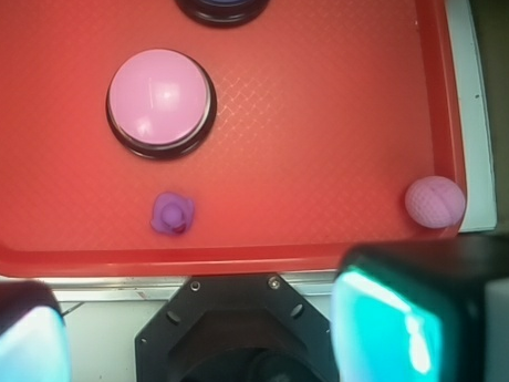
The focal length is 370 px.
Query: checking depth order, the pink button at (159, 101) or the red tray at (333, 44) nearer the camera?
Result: pink button
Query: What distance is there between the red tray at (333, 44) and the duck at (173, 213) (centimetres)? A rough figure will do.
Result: 20
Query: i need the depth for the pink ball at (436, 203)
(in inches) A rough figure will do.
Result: 11
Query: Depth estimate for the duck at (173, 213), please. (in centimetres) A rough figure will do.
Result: 27
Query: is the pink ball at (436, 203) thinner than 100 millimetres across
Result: Yes
